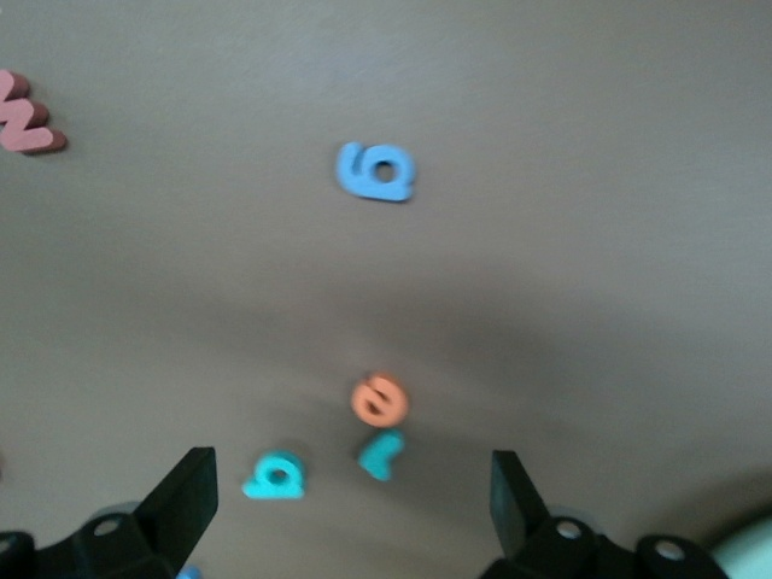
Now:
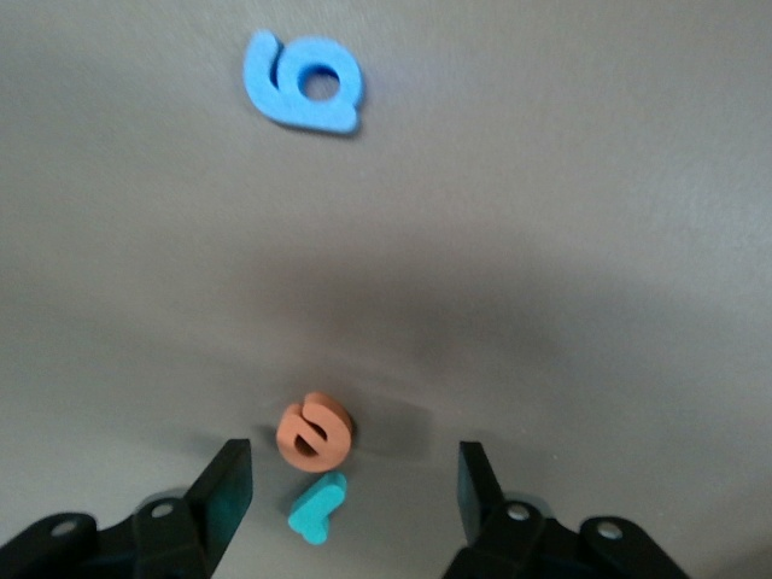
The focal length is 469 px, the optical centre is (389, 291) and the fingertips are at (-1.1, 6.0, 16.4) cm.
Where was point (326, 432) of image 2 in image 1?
[388, 399]
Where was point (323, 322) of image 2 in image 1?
[385, 323]
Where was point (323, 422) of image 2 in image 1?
[386, 392]
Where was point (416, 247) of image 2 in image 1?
[448, 273]
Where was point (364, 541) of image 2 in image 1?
[417, 480]
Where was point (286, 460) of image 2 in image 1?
[359, 416]
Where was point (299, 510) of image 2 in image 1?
[367, 454]
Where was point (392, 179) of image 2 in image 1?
[432, 229]
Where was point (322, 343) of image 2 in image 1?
[384, 337]
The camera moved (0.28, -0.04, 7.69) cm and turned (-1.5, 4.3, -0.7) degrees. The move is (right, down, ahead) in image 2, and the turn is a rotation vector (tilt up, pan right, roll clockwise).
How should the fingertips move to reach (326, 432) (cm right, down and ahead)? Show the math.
Match in image 1: (388, 399)
Lens distortion: small
Corrected for the turn = (388, 399) rotated by (1.5, -4.3, 0.7) degrees = (352, 386)
Parallax in y = 386 − 432 = -46 px
Pixels from centre = 386 − 291 = 95 px
Depth = (focal length × move down − pixels from centre × move ahead) / parallax = (469 × (-0.04) − 95 × 7.69) / (-46) = (-18.76 − 730.55) / (-46) = -749.31 / (-46) = 16.3 cm
Right of the camera = (x − centre x) × depth / focal length = (326 − 389) × 16.3 / 469 = -2.2 cm
Down from the camera = (y − centre y) × depth / focal length = (432 − 291) × 16.3 / 469 = 4.9 cm
From the fingertips = (right, down, depth) − fingertips = (-2.2, 4.9, 16.3) − (-1.1, 6.0, 16.4) = (-1.1, -1.1, -0.1) cm
Between the fingers? maybe
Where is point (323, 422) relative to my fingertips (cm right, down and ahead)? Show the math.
Match in image 1: (386, 392)
Lens distortion: small
Corrected for the turn = (386, 392) rotated by (1.5, -4.3, 0.7) degrees = (350, 379)
Parallax in y = 379 − 422 = -43 px
Pixels from centre = 379 − 291 = 88 px
Depth = (focal length × move down − pixels from centre × move ahead) / parallax = (469 × (-0.04) − 88 × 7.69) / (-43) = (-18.76 − 676.72) / (-43) = -695.48 / (-43) = 16.2 cm
Right of the camera = (x − centre x) × depth / focal length = (323 − 389) × 16.2 / 469 = -2.3 cm
Down from the camera = (y − centre y) × depth / focal length = (422 − 291) × 16.2 / 469 = 4.5 cm
From the fingertips = (right, down, depth) − fingertips = (-2.3, 4.5, 16.2) − (-1.1, 6.0, 16.4) = (-1.2, -1.5, -0.2) cm
Between the fingers? maybe
